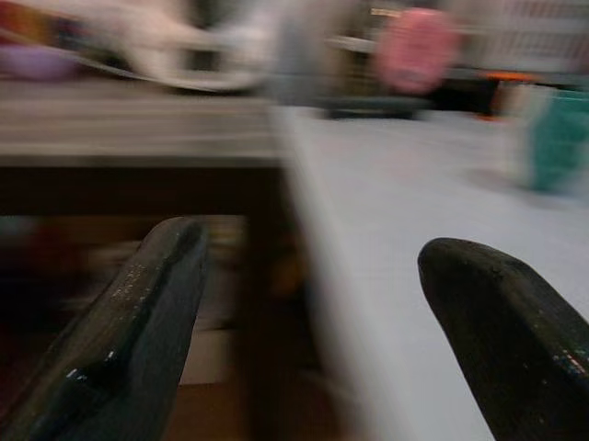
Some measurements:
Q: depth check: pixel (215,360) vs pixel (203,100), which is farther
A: pixel (215,360)
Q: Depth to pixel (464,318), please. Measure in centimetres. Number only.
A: 8.4
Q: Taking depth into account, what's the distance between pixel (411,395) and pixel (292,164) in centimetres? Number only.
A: 31.1
